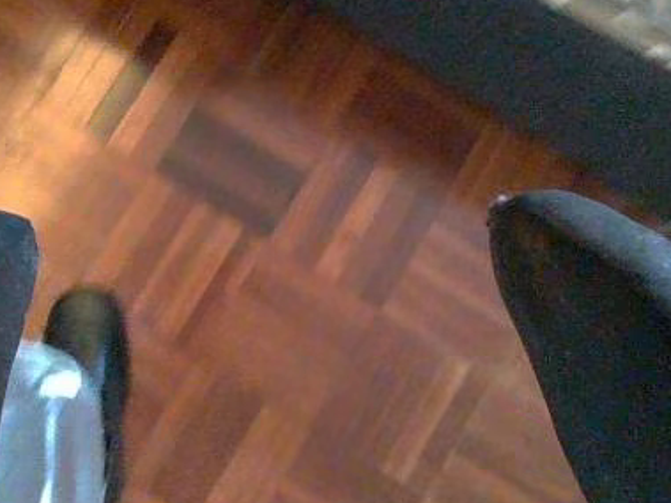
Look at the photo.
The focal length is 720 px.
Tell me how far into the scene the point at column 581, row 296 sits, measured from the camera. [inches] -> 3.4 inches
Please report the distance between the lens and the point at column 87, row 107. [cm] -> 62.7 centimeters
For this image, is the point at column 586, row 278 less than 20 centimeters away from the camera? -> Yep
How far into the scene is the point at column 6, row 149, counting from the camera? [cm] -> 61.1 centimeters
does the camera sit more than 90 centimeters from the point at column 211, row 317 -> Nope
